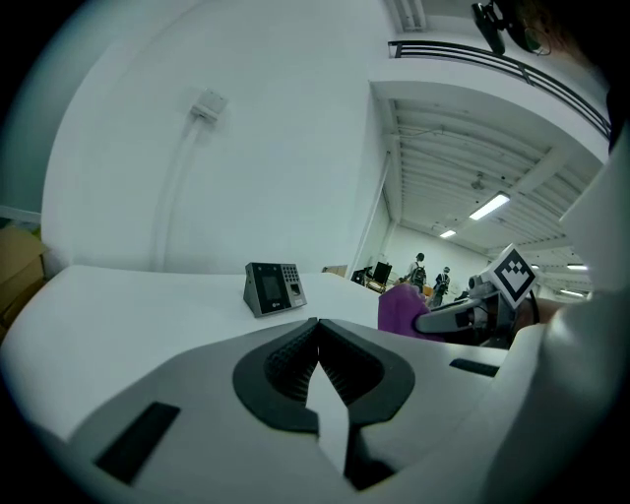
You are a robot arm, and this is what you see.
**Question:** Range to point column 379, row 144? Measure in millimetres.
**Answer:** Somewhere near 1464 mm.

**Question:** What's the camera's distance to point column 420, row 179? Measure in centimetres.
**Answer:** It's about 240.6 cm away.

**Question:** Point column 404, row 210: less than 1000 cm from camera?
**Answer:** Yes

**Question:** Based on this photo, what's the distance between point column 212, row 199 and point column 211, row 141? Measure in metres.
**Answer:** About 0.184 m.

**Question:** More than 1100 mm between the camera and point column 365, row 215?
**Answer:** Yes

